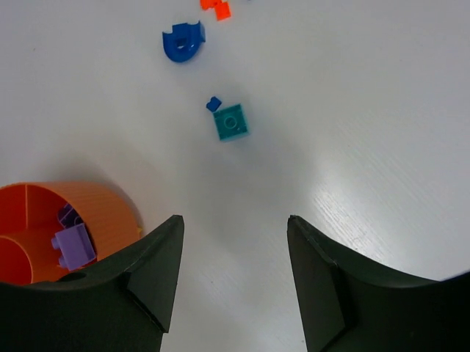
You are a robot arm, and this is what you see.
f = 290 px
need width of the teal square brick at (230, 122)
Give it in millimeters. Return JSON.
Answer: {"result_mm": 31}
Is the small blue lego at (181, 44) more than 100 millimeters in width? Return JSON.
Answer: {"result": false}
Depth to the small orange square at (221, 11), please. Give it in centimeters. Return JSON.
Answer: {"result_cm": 31.6}
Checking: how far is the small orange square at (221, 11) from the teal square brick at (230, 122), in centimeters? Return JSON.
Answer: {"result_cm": 12.7}
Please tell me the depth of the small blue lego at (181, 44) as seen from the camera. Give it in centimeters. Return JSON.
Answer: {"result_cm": 32.0}
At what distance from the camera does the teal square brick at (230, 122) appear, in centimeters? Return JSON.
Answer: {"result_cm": 30.3}
